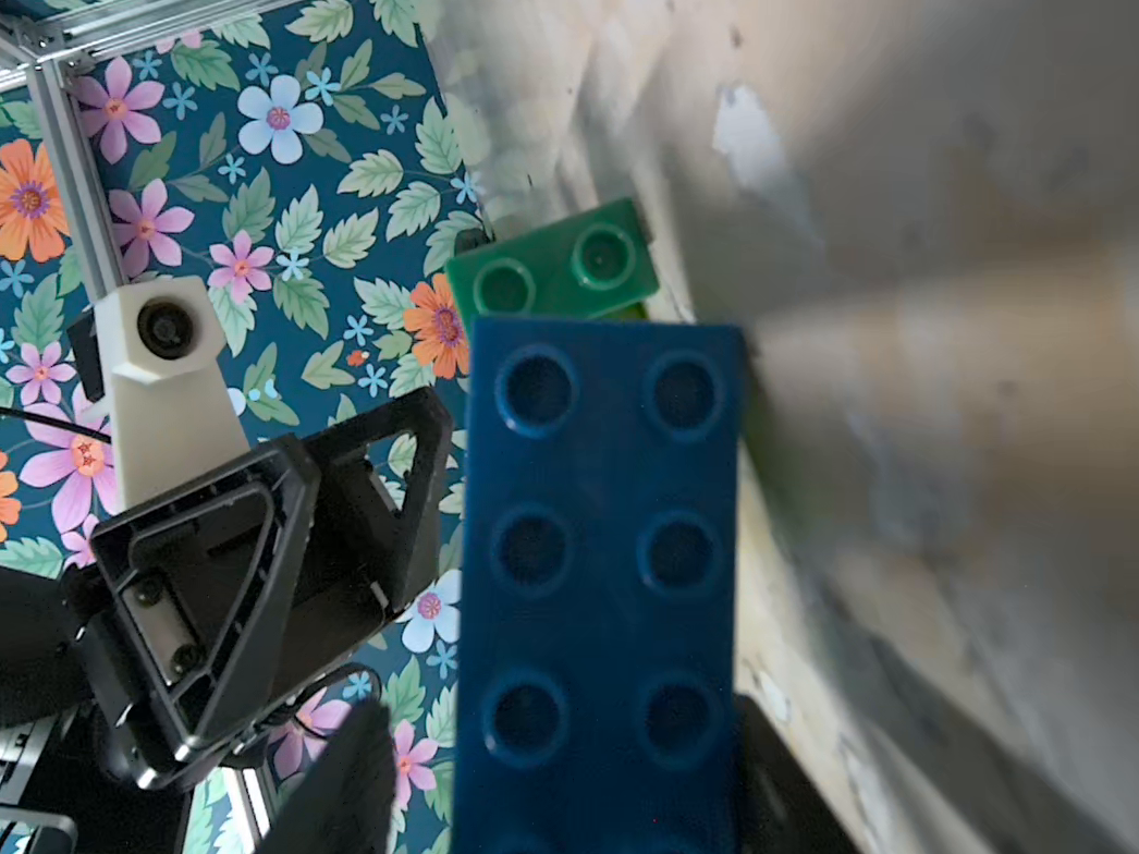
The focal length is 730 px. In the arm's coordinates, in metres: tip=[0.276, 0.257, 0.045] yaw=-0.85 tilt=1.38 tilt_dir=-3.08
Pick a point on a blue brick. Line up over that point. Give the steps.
Blue brick: pixel (594, 586)
Where the gripper would land: (812, 638)
Error right in the picture ≈ -0.018 m
Error up in the picture ≈ 0.021 m
Picture right, in the arm's axes = (cos(yaw), sin(yaw)) = (cos(-0.85), sin(-0.85)) = (0.660, -0.751)
Picture up, in the arm's axes = (-sin(yaw), cos(yaw)) = (0.751, 0.660)
Move = error right × picture right + error up × picture up = -0.018 × (0.660, -0.751) + 0.021 × (0.751, 0.660) = (0.004, 0.027) m
New position = tip + move = (0.276, 0.257) + (0.004, 0.027) = (0.280, 0.284) m
Length of the move = √(0.004² + 0.027²) = 0.027 m
Lined up already (within 0.02 m)? 0.027 ≥ 0.02, so no
